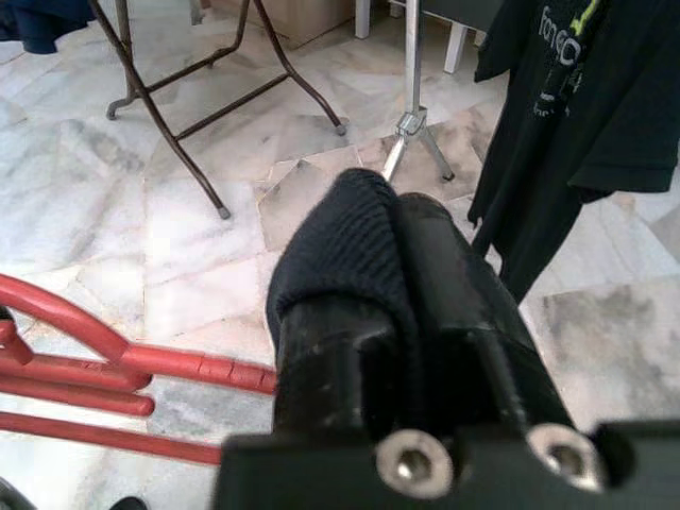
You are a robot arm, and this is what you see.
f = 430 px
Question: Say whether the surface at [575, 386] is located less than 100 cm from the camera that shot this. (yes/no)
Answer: yes

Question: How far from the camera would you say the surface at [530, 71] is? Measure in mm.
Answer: about 588 mm

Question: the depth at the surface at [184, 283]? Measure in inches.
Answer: about 37.9 in

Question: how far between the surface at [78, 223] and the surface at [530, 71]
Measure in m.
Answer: about 1.066 m

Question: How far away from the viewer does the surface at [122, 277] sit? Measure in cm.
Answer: about 97.8 cm

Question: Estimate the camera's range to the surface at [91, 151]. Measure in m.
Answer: about 1.255 m

